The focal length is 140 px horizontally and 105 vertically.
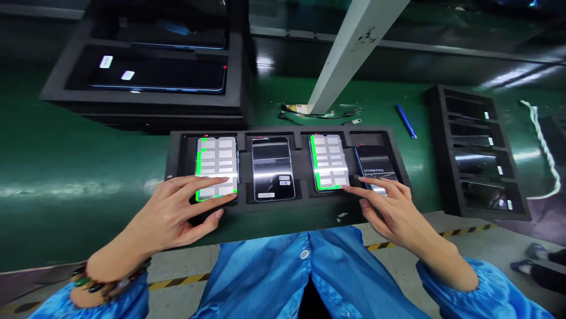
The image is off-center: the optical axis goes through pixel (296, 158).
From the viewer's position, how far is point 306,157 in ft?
1.024

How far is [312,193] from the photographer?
0.937 feet

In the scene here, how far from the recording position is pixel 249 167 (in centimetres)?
28.2

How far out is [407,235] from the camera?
198 millimetres

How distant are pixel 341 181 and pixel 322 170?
51 mm

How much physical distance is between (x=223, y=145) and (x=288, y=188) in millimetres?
174

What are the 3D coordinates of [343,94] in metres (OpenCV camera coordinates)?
(0.137, -0.249, 0.405)

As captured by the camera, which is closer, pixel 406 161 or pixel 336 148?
pixel 336 148

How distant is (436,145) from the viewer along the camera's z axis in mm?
382

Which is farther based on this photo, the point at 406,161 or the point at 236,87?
the point at 406,161

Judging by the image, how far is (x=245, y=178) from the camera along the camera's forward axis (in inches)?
10.89

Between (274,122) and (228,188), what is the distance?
21.5 centimetres

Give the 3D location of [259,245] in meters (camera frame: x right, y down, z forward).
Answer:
(-0.095, 0.290, 0.343)

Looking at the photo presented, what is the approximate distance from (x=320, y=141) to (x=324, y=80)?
0.489 ft

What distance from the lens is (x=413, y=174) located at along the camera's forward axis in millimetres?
354

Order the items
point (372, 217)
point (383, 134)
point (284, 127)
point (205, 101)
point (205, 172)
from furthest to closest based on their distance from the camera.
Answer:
point (383, 134), point (284, 127), point (205, 172), point (372, 217), point (205, 101)

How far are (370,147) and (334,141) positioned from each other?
9.3cm

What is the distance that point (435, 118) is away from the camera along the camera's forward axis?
1.336 ft

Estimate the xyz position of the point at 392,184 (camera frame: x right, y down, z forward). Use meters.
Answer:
(0.163, 0.061, 0.235)

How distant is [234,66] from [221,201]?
28.0 centimetres

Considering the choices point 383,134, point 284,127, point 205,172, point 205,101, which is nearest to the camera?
point 205,101

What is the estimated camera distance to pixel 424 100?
43.0 cm
